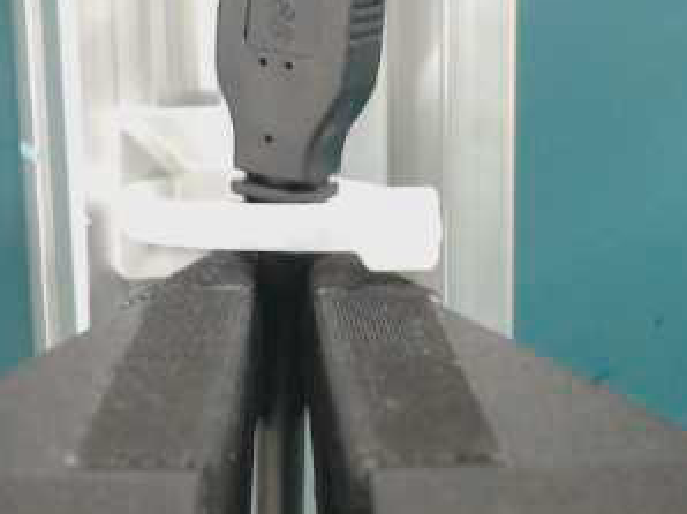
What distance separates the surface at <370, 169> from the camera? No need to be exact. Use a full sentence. Along the camera's viewing axis, the surface at <370, 169> is 184 mm out.
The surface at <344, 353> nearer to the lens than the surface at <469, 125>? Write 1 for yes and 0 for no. 1
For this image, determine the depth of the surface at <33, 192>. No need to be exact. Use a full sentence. The distance from the camera to the surface at <33, 192> is 191 mm.
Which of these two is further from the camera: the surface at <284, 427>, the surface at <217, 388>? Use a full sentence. Of the surface at <284, 427> and the surface at <217, 388>, the one with the larger depth is the surface at <284, 427>.
